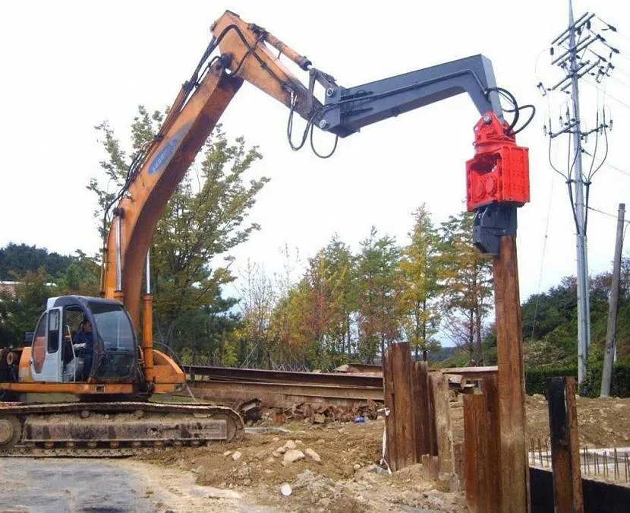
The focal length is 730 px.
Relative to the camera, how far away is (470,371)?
523 inches

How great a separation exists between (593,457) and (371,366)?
882 cm

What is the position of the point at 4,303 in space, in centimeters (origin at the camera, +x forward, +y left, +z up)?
(2495, 1057, -160)

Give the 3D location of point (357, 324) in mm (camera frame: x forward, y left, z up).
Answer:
(29797, -1745, -2749)

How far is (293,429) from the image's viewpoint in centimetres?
1250

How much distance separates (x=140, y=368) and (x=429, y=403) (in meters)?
4.61

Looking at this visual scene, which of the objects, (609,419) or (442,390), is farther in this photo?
(609,419)

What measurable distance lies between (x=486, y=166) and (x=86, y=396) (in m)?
6.47

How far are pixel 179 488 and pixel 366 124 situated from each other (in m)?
4.80

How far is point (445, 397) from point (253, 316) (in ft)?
59.1

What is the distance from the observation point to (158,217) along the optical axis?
1175 cm

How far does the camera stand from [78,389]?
32.7 feet

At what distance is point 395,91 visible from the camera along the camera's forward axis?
28.3 feet

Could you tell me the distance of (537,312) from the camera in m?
37.8

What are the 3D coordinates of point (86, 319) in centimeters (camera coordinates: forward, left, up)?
(1015, 316, -87)

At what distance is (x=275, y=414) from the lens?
13.7 meters

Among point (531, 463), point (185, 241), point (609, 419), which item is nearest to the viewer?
point (531, 463)

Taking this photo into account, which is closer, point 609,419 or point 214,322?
point 609,419

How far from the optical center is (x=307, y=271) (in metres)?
29.6

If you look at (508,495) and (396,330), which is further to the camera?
(396,330)

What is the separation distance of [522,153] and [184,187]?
14012mm

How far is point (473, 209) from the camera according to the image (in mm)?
6895

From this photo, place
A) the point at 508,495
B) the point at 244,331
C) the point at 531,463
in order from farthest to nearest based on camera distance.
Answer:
the point at 244,331 > the point at 531,463 > the point at 508,495
